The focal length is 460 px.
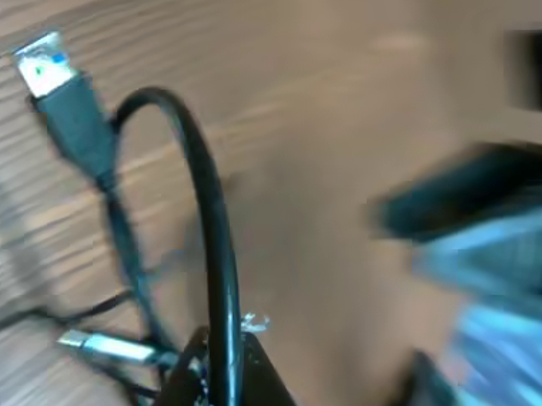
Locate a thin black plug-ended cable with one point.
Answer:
(211, 215)

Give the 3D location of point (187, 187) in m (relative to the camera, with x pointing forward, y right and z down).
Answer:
(0.351, -0.064, -0.012)

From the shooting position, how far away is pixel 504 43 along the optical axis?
0.766 meters

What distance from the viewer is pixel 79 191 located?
28.4cm

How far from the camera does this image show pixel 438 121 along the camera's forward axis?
750 millimetres

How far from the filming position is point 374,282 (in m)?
0.539

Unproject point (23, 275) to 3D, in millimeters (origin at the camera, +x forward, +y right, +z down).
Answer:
(252, -141, 41)

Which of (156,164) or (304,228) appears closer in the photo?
(156,164)

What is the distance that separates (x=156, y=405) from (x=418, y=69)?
738 millimetres

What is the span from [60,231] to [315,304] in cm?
26.1

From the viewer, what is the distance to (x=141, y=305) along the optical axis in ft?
1.013

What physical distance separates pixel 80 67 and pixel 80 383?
20.0 cm

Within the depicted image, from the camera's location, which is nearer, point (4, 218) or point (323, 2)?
point (4, 218)

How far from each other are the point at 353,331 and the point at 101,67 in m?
0.355

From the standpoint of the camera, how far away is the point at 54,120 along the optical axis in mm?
275

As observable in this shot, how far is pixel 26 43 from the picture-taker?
26.8 cm

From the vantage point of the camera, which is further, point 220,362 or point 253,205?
point 253,205

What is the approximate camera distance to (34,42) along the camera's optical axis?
0.892ft
